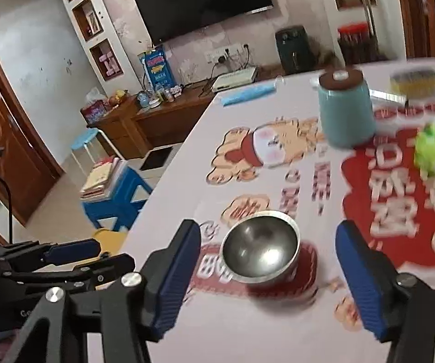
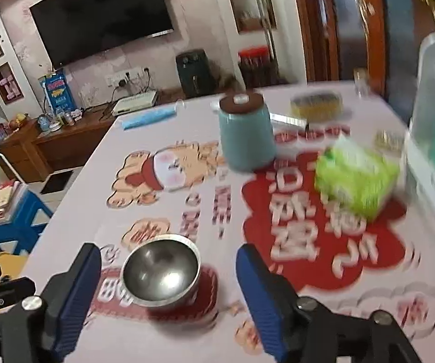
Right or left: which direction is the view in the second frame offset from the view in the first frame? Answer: right
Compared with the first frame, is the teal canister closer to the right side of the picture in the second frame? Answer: no
